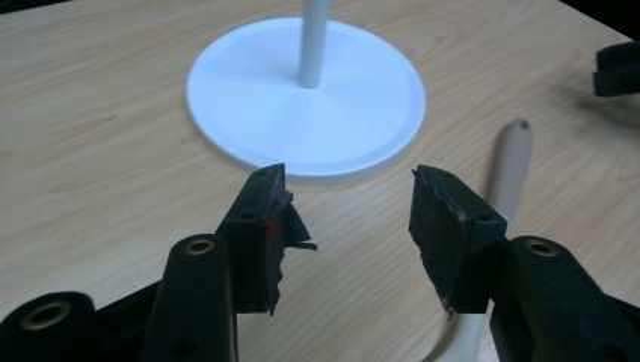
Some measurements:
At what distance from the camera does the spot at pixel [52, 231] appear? The depth is 21.0 cm.
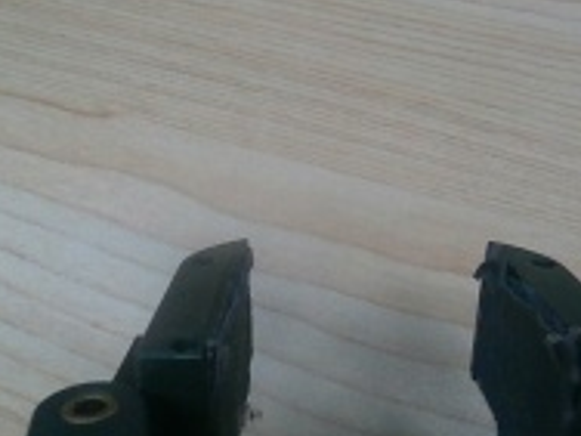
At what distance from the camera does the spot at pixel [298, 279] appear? The depth is 13.9 cm.
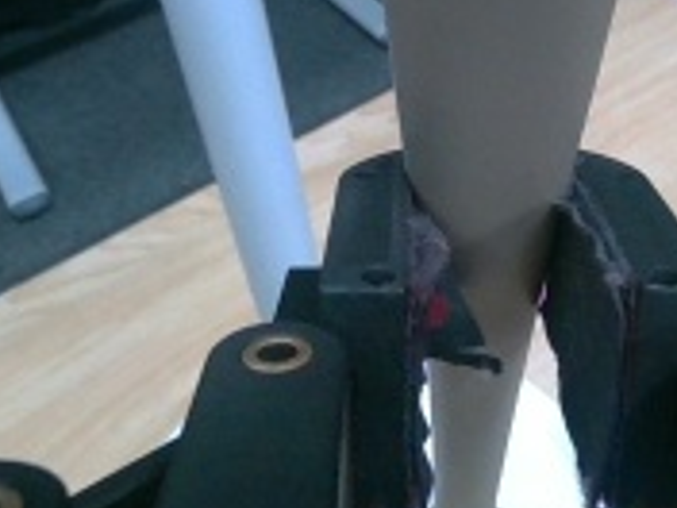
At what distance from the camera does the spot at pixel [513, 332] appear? The depth is 11.4 cm.
